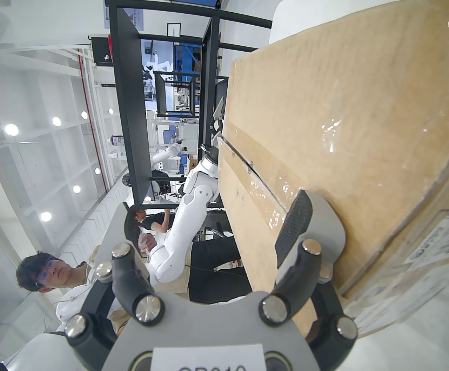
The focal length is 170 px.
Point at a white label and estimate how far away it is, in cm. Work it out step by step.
Pixel: (237, 357)
Endpoints: (152, 357), (264, 357)
Size in the image = 264 − 152 = 112 px
True size ≈ 3.3 cm
Distance = focal length × true size / size in the image = 170 × 3.3 / 112 = 5.0 cm
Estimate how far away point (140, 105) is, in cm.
77.9
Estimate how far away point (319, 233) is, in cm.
7.8
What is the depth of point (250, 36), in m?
1.94
